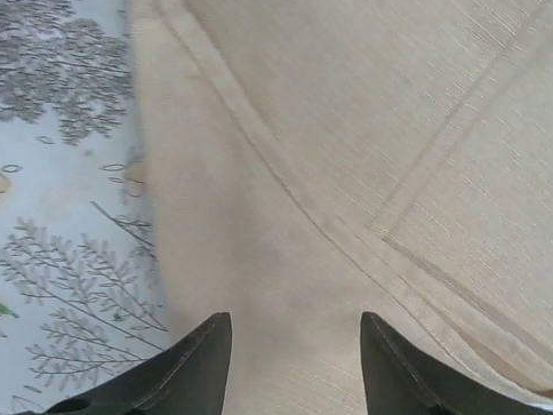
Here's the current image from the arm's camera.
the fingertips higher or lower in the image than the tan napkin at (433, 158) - lower
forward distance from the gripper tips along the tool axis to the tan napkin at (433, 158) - 10.1 centimeters
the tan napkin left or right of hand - right
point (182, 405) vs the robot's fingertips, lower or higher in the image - lower
